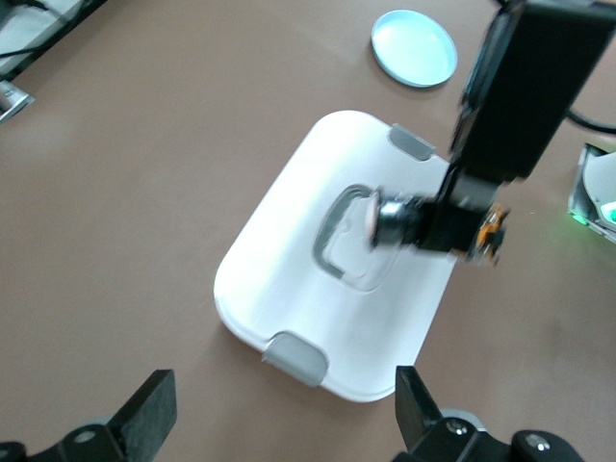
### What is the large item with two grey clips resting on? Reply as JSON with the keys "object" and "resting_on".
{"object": "item with two grey clips", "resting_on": "brown surface"}

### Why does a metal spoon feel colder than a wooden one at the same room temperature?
Metal conducts heat away from your hand faster than wood does.

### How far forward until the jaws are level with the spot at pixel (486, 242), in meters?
0.20m

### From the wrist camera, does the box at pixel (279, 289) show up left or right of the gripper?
left

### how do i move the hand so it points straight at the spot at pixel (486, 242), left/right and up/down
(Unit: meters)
right by 0.18m / up by 0.04m

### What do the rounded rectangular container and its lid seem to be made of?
Plastic

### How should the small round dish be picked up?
Grip it gently by the rim

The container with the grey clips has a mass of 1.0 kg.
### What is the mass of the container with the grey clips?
1.0 kg

